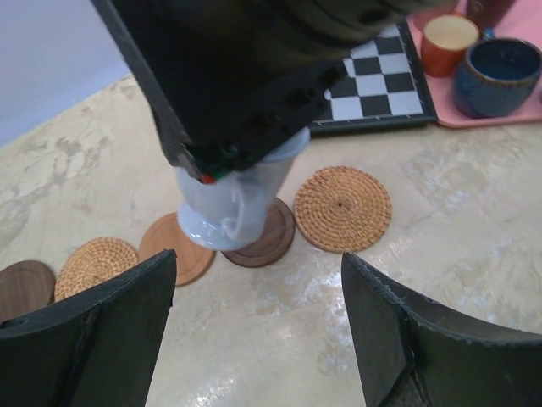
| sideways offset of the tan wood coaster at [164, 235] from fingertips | left: 12.0 cm |
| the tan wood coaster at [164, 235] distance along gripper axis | 14.9 cm |
